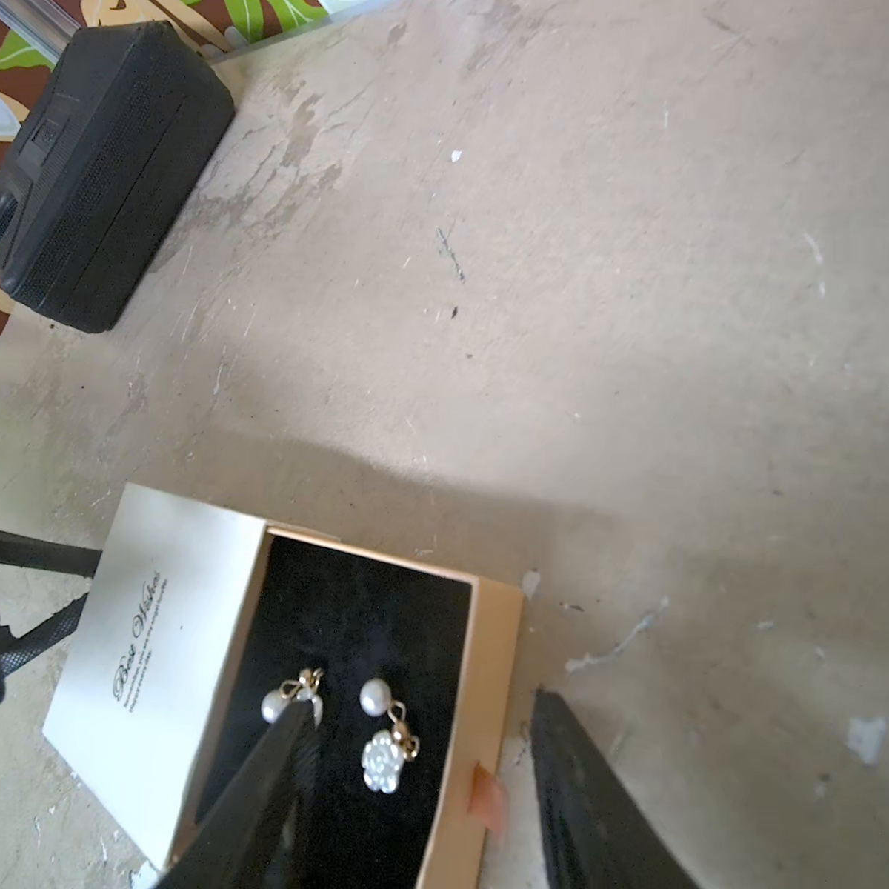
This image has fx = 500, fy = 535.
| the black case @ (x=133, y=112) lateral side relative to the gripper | left |
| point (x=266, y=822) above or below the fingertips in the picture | below |
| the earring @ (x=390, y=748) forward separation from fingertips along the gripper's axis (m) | 0.015 |
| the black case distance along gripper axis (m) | 0.296 |
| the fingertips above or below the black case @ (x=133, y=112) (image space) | below |
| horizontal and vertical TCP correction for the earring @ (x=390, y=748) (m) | 0.008 to the left, 0.028 down |
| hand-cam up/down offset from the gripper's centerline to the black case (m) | 0.120 up |
